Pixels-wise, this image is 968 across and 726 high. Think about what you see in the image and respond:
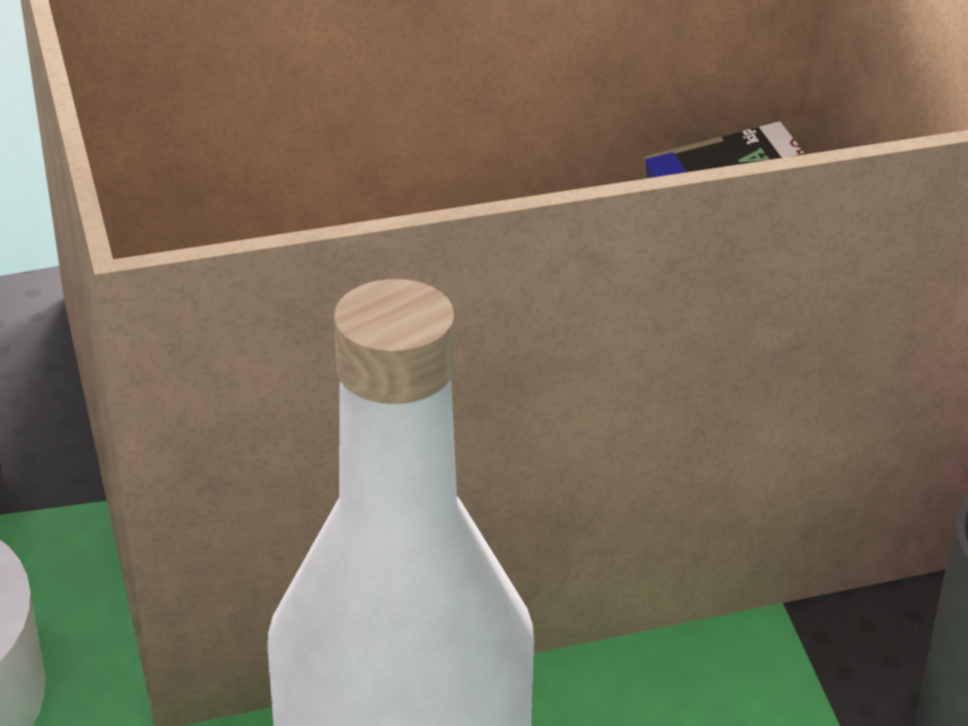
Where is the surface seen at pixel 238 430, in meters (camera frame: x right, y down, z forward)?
(-0.087, 0.024, 0.715)

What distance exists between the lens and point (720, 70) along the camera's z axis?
3.420ft

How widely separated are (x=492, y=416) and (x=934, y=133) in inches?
11.85

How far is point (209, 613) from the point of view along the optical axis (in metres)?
0.764

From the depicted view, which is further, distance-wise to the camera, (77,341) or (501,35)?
(501,35)

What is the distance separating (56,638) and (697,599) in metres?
0.265

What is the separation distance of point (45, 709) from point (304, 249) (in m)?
0.245

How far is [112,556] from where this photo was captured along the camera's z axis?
2.861 feet

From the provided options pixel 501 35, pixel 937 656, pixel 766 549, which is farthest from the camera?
pixel 501 35

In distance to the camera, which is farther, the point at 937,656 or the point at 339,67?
the point at 339,67

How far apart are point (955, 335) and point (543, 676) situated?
213 millimetres

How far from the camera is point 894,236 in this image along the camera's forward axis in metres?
0.747

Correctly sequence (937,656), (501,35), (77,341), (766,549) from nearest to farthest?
(937,656)
(766,549)
(77,341)
(501,35)

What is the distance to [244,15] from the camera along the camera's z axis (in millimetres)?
947

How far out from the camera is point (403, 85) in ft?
3.262

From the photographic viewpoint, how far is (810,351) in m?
0.770

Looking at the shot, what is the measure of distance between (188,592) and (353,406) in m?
0.263

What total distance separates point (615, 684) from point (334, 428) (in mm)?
175

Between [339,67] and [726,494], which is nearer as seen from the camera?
[726,494]

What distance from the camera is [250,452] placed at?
722 millimetres

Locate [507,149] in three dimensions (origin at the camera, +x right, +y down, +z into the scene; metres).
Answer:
(0.012, -0.109, 1.035)

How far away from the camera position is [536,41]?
3.282ft

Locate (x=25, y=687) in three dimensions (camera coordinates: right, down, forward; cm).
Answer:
(-17.7, 12.5, 78.2)
